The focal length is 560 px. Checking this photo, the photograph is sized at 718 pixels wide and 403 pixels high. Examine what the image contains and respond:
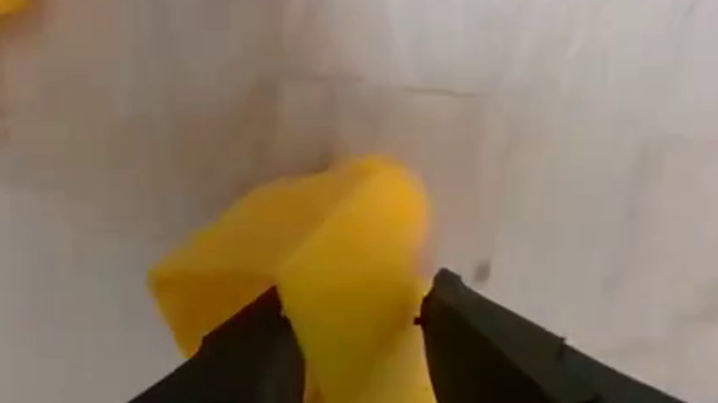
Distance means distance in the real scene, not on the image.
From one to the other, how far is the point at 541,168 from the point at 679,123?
3.8 cm

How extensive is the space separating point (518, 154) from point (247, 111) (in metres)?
0.070

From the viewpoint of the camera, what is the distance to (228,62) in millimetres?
128

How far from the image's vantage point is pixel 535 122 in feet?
0.472

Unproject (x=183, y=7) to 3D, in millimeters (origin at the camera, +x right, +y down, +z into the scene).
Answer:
(-40, -44, 123)

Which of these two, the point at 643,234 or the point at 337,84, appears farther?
the point at 643,234

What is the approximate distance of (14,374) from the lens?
0.142m

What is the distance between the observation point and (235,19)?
0.412ft

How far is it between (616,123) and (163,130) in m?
0.114

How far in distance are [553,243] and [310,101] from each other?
0.252ft

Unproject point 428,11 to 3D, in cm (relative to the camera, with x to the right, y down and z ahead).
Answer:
(1.6, -4.5, 13.2)

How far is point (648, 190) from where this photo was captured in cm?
15.4

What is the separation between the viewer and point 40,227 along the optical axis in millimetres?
132

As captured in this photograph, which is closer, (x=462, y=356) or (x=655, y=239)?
(x=462, y=356)

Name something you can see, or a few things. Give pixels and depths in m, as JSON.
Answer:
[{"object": "small yellow block", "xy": [330, 263], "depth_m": 0.097}]

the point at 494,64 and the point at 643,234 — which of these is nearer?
the point at 494,64

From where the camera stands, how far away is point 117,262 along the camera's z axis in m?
0.138

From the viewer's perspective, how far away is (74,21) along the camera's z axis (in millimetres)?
120
